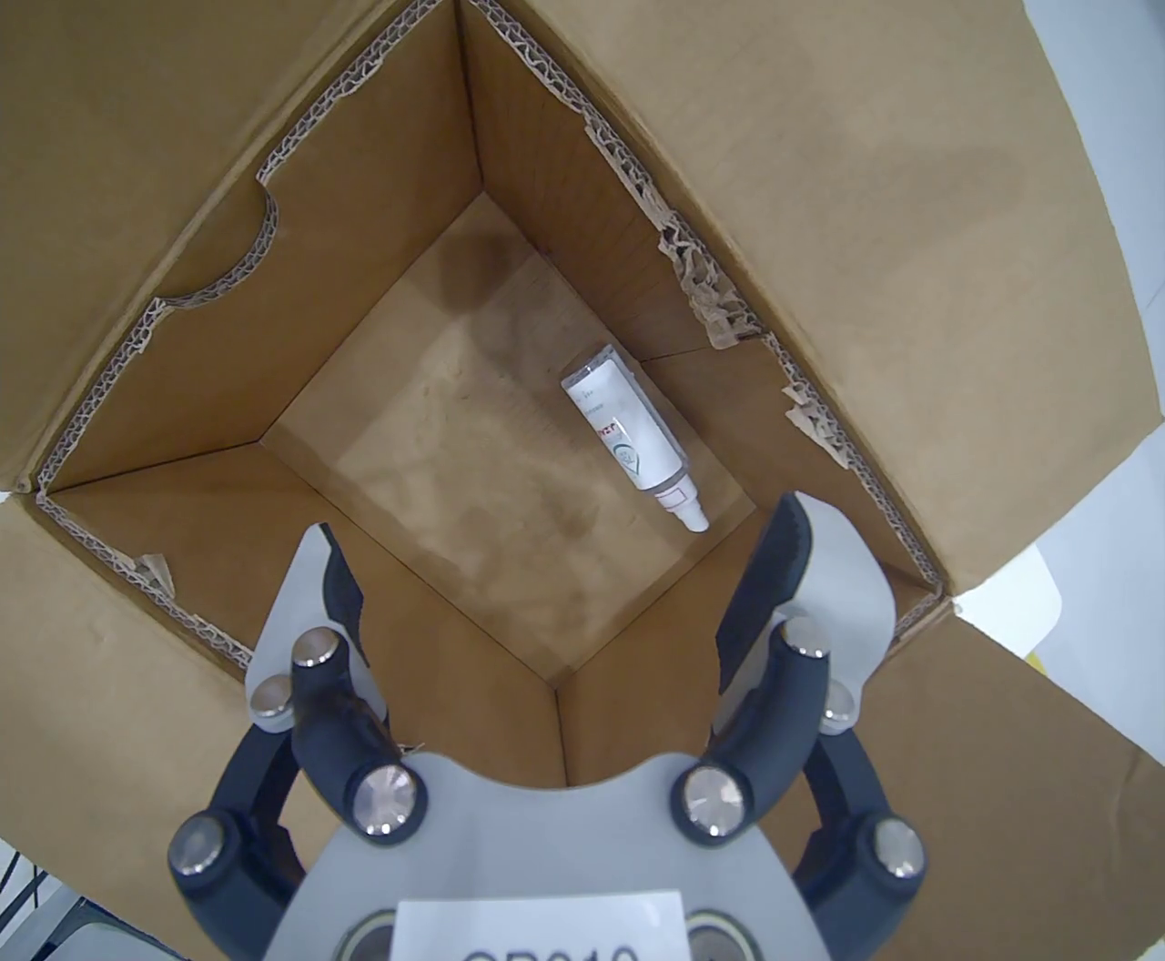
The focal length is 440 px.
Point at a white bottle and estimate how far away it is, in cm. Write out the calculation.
Pixel: (608, 395)
Edges: (619, 463), (668, 429)
Size in pixels = sqrt((668 - 619)**2 + (463 - 429)**2) = 60 px
Real size ~ 3.8 cm
Distance = focal length * real size / size in pixels = 440 * 3.8 / 60 = 27.9 cm
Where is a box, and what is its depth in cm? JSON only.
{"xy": [313, 258], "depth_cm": 17.9}
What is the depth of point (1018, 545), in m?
0.17
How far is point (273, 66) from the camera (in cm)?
10.9
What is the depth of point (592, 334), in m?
0.29
